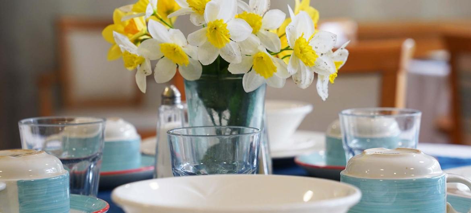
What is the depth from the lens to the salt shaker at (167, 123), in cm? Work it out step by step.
Edges: (174, 85), (165, 177)
Actual size across the line of sight: about 9.9 cm
Size in the image = sqrt((174 - 165)^2 + (177 - 85)^2) = 92 px
Focal length: about 1390 px
Depth = focal length * actual size / size in the image = 1390 * 9.9 / 92 = 149.6 cm
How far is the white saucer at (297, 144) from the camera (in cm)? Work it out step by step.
Edges: (270, 150), (324, 136)
Actual size across the line of sight: about 7.0 cm
Size in the image = sqrt((324 - 270)^2 + (150 - 136)^2) = 56 px
Depth = focal length * actual size / size in the image = 1390 * 7.0 / 56 = 173.8 cm
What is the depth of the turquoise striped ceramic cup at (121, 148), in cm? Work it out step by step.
Edges: (120, 118), (120, 170)
Actual size across the line of sight: about 6.0 cm
Size in the image = 170 - 118 = 52 px
Depth = focal length * actual size / size in the image = 1390 * 6.0 / 52 = 160.4 cm
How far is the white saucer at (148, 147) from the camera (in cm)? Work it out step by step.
Edges: (152, 136), (152, 155)
Actual size across the line of sight: about 2.4 cm
Size in the image = 155 - 136 = 19 px
Depth = focal length * actual size / size in the image = 1390 * 2.4 / 19 = 175.6 cm
